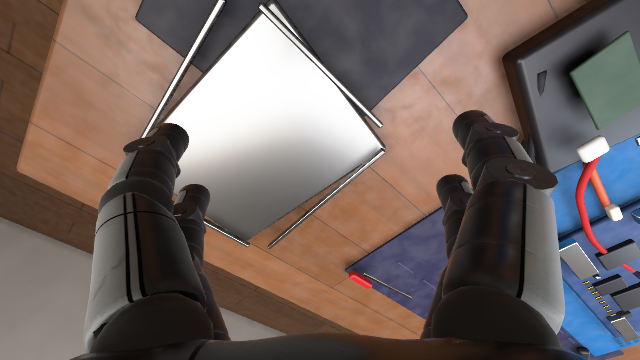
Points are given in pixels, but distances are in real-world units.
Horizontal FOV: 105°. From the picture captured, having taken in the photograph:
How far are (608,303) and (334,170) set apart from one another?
73.8 cm

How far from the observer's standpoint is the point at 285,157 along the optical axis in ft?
1.233

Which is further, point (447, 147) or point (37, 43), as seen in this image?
point (37, 43)

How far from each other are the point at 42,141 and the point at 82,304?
1.693 m

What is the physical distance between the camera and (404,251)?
504 mm

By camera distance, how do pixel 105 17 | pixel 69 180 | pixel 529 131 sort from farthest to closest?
1. pixel 69 180
2. pixel 529 131
3. pixel 105 17

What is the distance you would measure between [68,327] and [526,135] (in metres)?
2.172

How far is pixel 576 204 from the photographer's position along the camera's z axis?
1.317ft

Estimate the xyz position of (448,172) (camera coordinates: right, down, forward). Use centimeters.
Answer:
(21.0, -1.2, 40.9)

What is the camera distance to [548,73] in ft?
0.955

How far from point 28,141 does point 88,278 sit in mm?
1722

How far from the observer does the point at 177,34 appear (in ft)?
0.953

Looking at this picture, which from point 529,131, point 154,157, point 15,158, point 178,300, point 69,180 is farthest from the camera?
point 15,158

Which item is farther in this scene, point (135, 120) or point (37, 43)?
point (37, 43)

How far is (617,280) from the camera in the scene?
20.16 inches

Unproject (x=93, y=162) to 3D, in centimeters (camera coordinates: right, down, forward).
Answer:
(-35.8, -2.8, 39.5)

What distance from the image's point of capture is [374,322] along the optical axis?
679 millimetres

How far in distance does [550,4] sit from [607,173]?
11.57 inches

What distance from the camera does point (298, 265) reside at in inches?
21.30

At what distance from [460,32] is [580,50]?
5.04 inches

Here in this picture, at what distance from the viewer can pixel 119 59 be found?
312 millimetres

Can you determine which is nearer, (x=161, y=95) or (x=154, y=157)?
(x=154, y=157)

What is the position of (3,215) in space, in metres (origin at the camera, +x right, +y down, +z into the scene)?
(-1.863, 0.209, 1.470)
